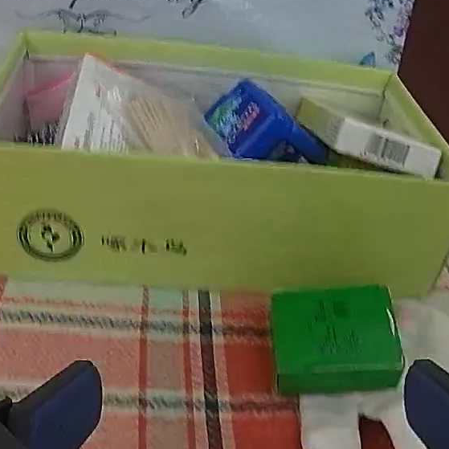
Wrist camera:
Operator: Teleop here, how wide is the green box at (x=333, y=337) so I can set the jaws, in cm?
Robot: From the image, the width of the green box at (x=333, y=337) is estimated at 6.2 cm.
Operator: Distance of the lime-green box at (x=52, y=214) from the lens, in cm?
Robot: The distance from the camera to the lime-green box at (x=52, y=214) is 29.3 cm.
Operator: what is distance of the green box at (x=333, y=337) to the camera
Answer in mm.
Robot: The green box at (x=333, y=337) lies at roughly 289 mm from the camera.
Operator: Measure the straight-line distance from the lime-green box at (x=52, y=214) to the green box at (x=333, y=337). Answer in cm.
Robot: The distance separating the lime-green box at (x=52, y=214) and the green box at (x=333, y=337) is roughly 15.4 cm.
